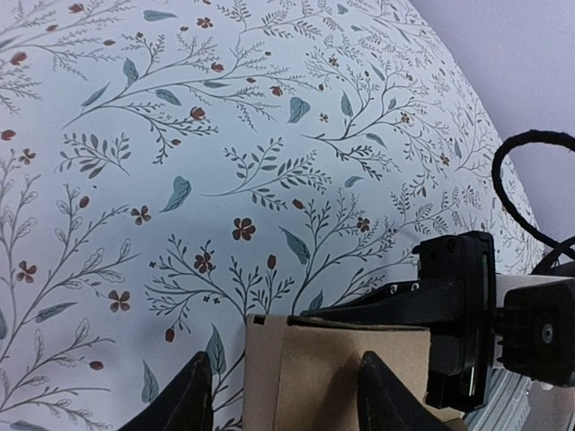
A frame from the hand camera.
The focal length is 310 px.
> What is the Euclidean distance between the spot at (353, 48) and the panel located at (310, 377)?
36.1 cm.
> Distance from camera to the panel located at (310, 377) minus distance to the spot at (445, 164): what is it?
-25.0 cm.
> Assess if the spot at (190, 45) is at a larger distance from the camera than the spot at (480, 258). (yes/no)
Yes.
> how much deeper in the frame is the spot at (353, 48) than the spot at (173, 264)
15.7 cm.
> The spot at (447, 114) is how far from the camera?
39.1 cm.
